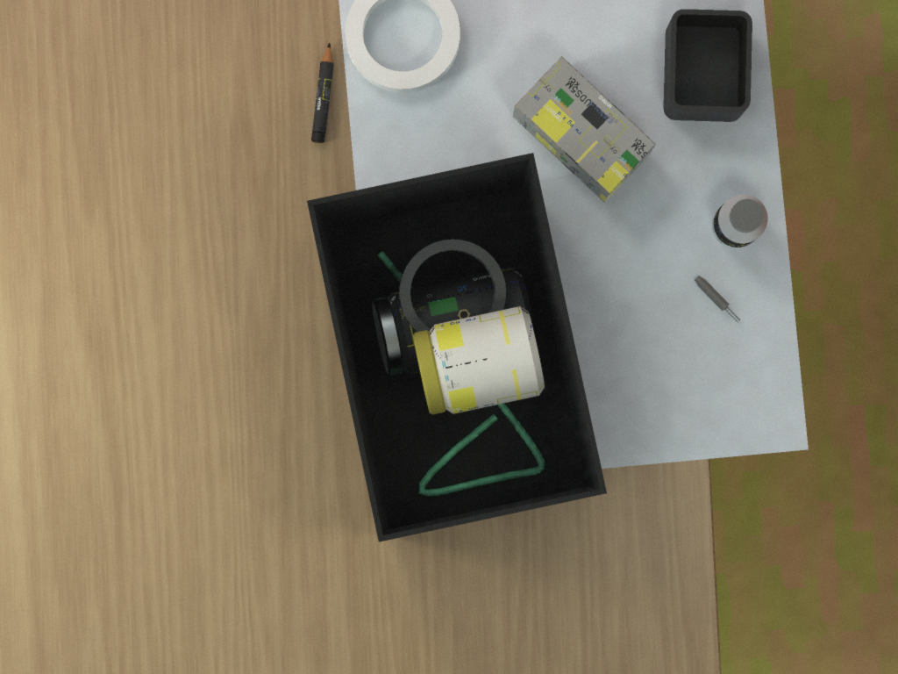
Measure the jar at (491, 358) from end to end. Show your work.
Actual size ≈ 10.2 cm
Opposite edges: (421, 374), (537, 349)
Apparent size = √((537 − 421)² + (374 − 349)²) = 119 px
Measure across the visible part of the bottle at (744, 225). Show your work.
Actual size ≈ 4.4 cm
Opposite edges: (723, 204), (756, 238)
Apparent size = √((756 − 723)² + (238 − 204)²) = 47 px
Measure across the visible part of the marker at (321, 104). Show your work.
Actual size ≈ 9.6 cm
Opposite edges: (317, 142), (329, 43)
Apparent size = √((329 − 317)² + (142 − 43)²) = 100 px
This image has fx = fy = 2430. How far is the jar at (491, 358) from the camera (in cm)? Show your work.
Distance from the camera = focal length × actual size / apparent size = 2430 × 10.2 / 119 = 208.3 cm
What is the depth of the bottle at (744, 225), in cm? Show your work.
Distance from the camera = focal length × actual size / apparent size = 2430 × 4.4 / 47 = 227.5 cm
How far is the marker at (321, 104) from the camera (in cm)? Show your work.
Distance from the camera = focal length × actual size / apparent size = 2430 × 9.6 / 100 = 233.3 cm
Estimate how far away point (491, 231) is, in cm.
231.6
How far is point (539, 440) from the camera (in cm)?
230.5
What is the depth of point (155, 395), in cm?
231.1
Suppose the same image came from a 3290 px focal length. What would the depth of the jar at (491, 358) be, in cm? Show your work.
Distance from the camera = focal length × actual size / apparent size = 3290 × 10.2 / 119 = 282.0 cm
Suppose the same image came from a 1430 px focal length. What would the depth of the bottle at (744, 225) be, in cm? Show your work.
Distance from the camera = focal length × actual size / apparent size = 1430 × 4.4 / 47 = 133.9 cm
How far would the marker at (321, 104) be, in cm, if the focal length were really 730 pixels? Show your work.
Distance from the camera = focal length × actual size / apparent size = 730 × 9.6 / 100 = 70.1 cm
